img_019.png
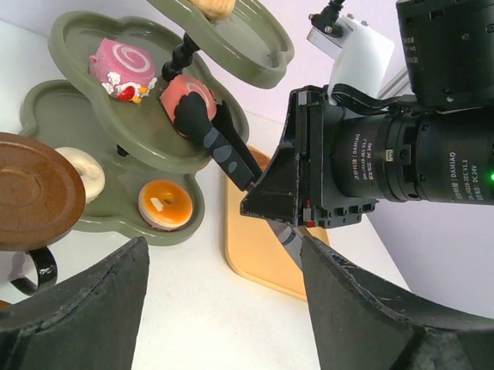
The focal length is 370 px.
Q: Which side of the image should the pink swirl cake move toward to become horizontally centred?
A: right
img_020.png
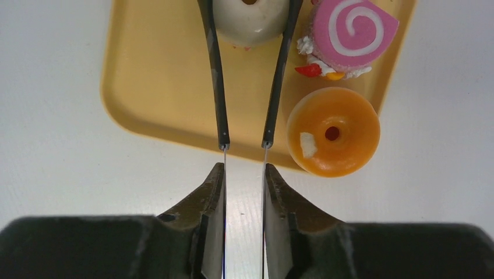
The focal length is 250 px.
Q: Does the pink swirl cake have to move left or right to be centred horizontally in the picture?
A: left
